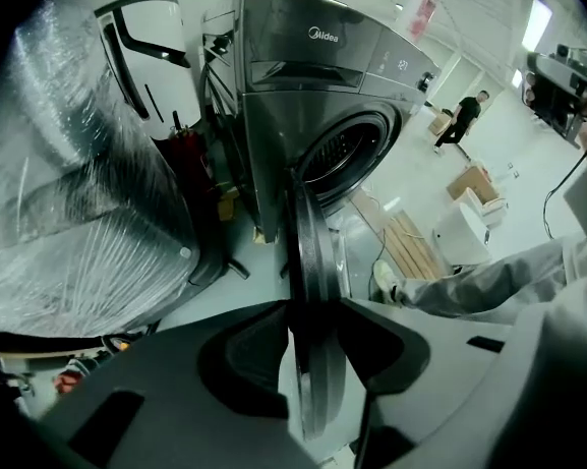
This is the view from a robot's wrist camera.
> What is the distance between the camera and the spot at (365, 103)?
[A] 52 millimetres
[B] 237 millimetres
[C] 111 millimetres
B
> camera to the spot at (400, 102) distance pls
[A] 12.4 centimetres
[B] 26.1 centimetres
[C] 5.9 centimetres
B
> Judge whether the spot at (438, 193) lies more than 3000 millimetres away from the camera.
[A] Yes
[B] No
B
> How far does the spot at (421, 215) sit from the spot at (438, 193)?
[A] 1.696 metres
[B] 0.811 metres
B
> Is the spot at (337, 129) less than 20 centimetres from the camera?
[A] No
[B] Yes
A
